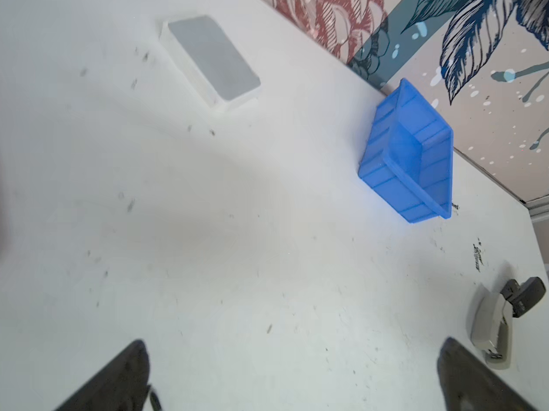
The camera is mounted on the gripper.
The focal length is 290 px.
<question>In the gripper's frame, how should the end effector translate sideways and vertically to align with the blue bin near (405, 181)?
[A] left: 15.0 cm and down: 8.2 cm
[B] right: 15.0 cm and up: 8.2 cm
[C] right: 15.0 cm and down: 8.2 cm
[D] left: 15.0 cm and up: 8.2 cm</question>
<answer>[C] right: 15.0 cm and down: 8.2 cm</answer>
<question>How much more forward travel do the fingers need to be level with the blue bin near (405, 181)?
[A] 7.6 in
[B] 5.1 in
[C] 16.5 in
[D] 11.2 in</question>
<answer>[D] 11.2 in</answer>
